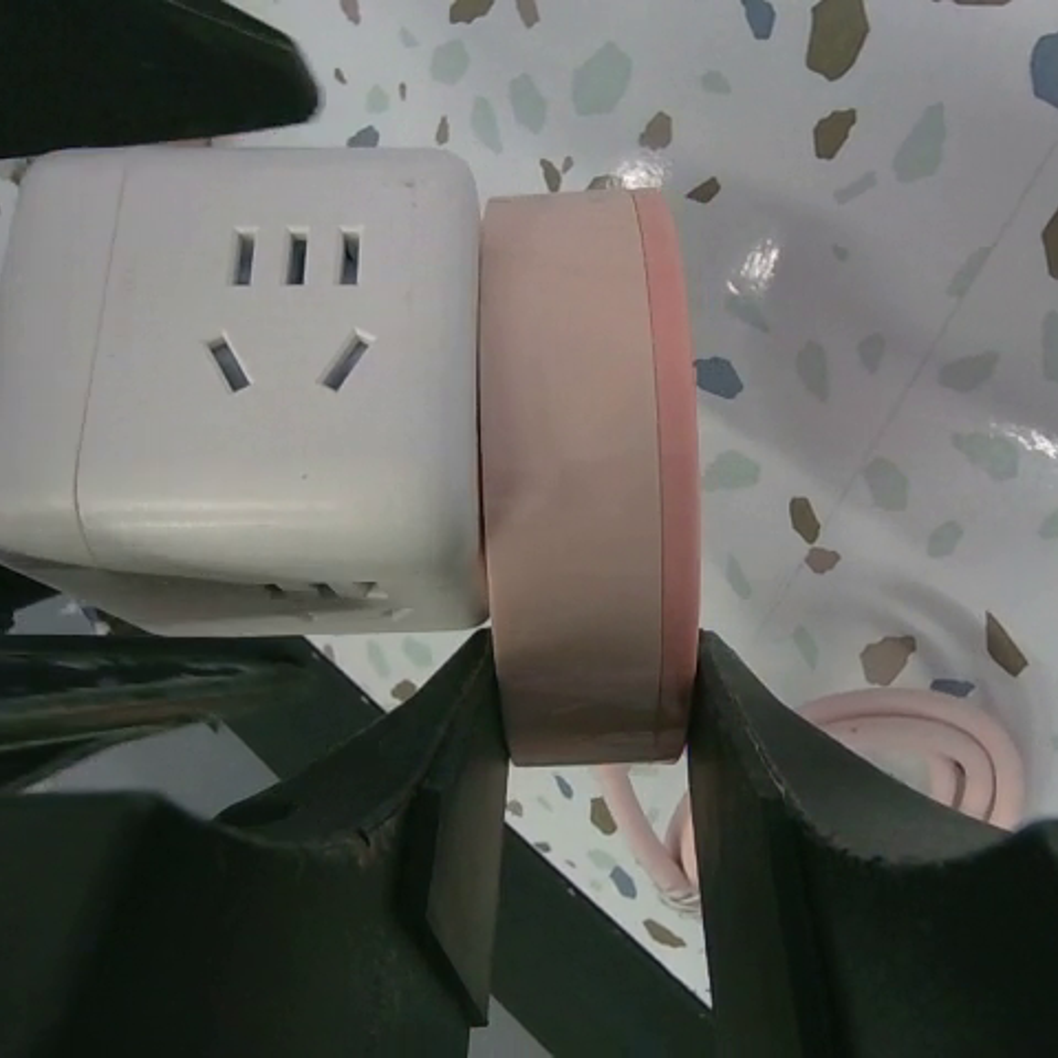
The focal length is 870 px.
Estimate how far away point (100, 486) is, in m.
0.09
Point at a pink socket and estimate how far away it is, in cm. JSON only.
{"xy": [587, 430], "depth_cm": 10.9}
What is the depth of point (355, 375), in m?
0.10
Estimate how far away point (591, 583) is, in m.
0.11
